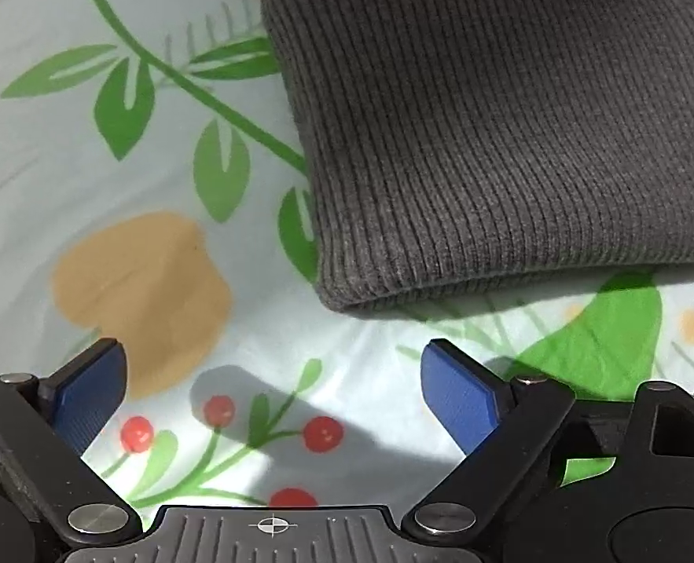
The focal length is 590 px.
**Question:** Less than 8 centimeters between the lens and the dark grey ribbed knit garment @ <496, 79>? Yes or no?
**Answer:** No

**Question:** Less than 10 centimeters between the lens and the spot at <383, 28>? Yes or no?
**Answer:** No

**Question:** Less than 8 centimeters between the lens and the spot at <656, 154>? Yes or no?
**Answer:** No

